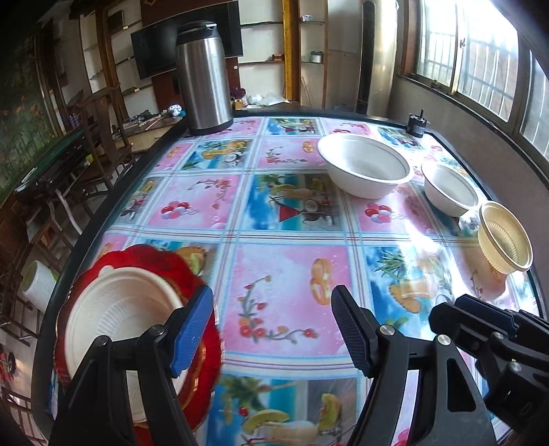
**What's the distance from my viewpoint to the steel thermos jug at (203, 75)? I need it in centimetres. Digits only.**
38.1

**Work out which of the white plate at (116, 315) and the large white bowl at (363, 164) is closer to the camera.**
white plate

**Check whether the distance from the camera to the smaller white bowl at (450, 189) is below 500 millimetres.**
yes

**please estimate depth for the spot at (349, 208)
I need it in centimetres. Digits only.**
28.0

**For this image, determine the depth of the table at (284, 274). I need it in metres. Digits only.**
0.221

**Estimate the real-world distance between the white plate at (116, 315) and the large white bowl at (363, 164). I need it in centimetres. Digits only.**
42.2

